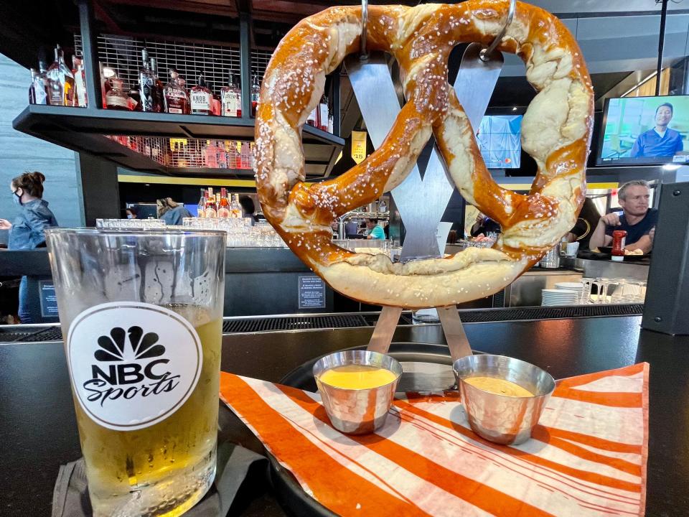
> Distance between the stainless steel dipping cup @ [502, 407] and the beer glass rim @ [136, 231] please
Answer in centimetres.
22.9 centimetres
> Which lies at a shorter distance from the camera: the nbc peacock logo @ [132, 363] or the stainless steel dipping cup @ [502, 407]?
The nbc peacock logo
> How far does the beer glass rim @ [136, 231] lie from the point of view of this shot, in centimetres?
19.3 centimetres
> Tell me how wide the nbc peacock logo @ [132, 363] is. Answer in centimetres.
6.3 centimetres
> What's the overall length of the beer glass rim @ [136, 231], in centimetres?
8.9 centimetres
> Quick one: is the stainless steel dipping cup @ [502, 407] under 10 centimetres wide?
Yes
